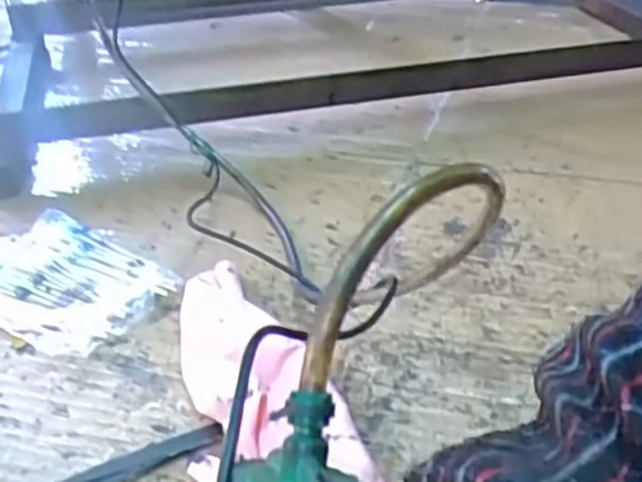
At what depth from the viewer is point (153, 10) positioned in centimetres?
85.3

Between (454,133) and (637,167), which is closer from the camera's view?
(637,167)

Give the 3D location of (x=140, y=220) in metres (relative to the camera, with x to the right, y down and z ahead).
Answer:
(-0.120, -0.014, 0.516)

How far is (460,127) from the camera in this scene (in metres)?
0.646

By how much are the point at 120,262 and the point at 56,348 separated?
0.068m

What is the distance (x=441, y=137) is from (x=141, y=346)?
32.0 centimetres

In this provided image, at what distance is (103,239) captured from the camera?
0.478 meters

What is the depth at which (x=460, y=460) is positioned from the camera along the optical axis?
0.746 ft

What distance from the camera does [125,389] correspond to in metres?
0.384

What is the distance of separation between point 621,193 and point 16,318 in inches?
15.78

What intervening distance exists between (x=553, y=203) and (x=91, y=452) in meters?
0.341

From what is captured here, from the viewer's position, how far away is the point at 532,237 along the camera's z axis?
19.24 inches

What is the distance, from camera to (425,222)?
1.665 feet

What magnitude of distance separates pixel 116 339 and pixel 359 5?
24.55 inches

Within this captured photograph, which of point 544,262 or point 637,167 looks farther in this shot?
point 637,167

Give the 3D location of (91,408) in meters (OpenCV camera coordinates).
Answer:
(-0.110, 0.081, 0.374)

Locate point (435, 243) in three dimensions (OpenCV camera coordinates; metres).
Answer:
(0.073, 0.002, 0.489)

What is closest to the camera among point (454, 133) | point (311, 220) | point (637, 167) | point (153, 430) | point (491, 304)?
point (153, 430)

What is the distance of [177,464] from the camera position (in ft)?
1.116

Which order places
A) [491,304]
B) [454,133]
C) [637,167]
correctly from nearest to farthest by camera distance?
[491,304], [637,167], [454,133]

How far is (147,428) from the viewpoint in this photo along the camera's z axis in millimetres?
360

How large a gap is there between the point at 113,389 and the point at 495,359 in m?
0.192
